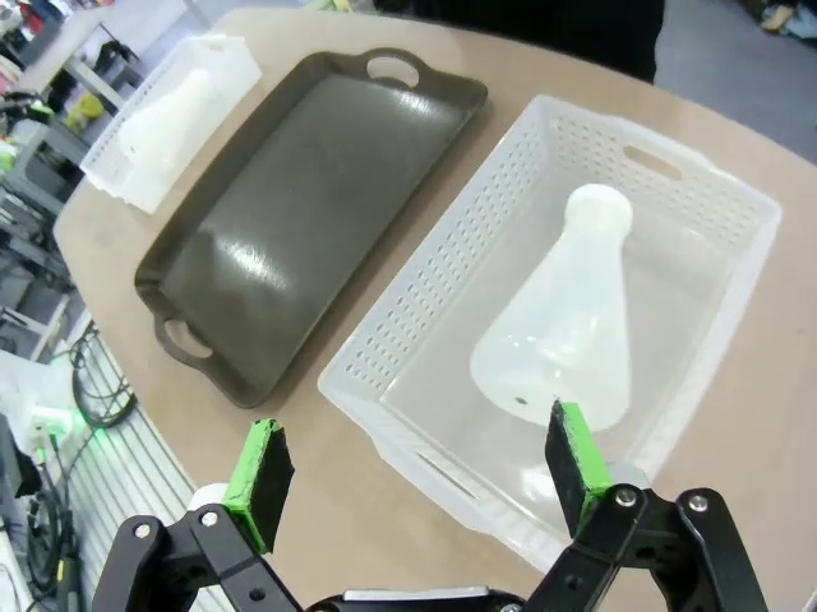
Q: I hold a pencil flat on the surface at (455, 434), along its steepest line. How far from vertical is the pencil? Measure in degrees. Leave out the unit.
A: 89
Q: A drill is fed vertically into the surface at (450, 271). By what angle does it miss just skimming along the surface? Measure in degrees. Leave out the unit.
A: 4
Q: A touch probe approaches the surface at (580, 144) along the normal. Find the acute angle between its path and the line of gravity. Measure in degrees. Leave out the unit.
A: 85
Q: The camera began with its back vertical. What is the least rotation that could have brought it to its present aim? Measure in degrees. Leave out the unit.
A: 61
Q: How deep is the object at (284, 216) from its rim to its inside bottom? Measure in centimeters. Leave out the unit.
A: 2.4
